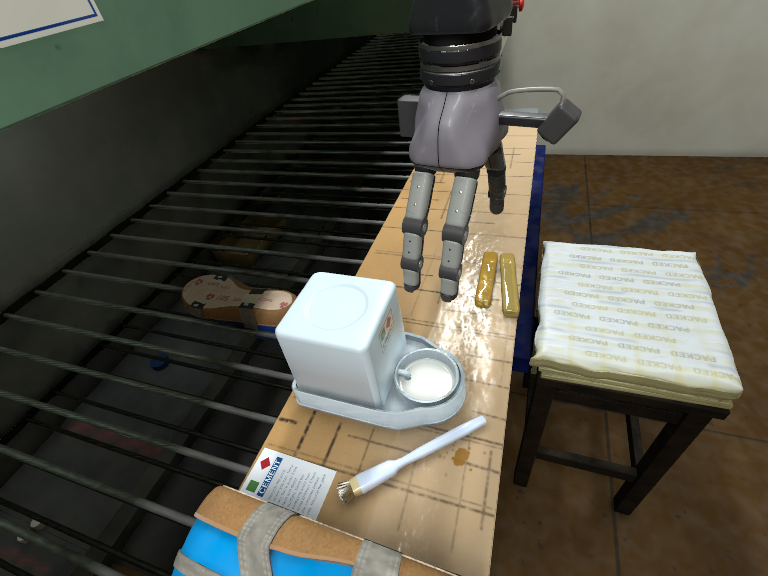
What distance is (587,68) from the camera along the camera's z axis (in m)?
2.11

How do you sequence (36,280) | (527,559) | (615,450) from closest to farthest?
(36,280) → (527,559) → (615,450)

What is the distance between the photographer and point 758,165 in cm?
208.5

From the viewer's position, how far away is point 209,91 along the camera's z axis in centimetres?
126.1

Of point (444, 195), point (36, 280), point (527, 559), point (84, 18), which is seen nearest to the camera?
point (84, 18)

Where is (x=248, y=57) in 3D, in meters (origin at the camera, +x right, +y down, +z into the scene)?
(-0.486, -0.827, 1.409)

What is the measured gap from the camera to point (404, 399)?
420 mm

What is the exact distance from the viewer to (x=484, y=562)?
32.8 centimetres

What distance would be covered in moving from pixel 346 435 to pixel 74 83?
1.226 ft

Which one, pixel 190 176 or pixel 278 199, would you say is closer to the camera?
pixel 278 199

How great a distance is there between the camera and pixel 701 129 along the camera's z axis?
214.0cm

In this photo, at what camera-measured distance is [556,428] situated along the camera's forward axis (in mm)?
1194

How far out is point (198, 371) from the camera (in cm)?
101.9

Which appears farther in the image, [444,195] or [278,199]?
[278,199]

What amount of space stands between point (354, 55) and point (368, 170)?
1061 mm

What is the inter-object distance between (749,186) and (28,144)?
2.82m

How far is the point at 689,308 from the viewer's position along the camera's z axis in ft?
2.42

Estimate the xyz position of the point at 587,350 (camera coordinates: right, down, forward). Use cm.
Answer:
(36.2, 11.1, 69.8)

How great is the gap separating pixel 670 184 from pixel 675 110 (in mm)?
424

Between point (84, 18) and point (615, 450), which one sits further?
point (615, 450)

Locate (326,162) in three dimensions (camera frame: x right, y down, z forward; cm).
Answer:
(-16.9, -36.8, 115.0)

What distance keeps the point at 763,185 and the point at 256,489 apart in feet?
8.67

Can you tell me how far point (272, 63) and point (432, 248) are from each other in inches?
51.70
